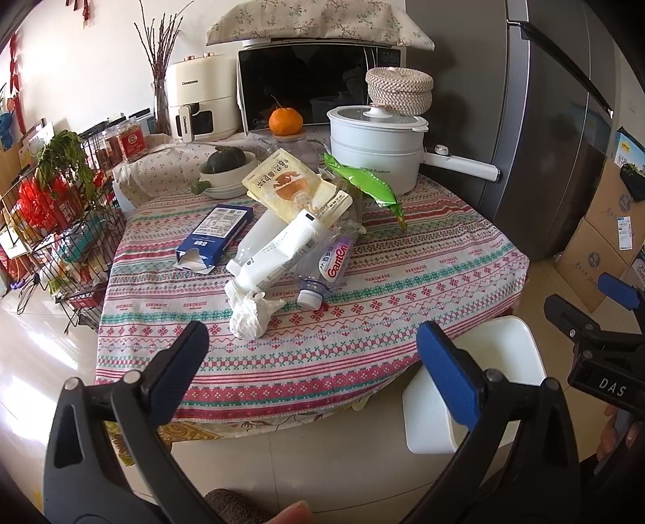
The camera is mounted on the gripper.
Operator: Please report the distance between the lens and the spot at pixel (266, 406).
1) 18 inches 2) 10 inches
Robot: 2) 10 inches
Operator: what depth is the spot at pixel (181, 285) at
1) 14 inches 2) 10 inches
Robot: 1) 14 inches
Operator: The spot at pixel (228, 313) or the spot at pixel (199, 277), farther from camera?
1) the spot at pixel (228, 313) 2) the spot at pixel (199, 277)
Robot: 2) the spot at pixel (199, 277)
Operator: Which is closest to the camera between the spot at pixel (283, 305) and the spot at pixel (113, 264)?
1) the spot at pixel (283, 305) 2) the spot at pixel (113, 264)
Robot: 1) the spot at pixel (283, 305)
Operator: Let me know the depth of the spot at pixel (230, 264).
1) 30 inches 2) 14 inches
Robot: 2) 14 inches
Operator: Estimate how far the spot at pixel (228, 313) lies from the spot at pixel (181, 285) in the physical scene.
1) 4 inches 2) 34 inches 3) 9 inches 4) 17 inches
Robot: 1) 4 inches
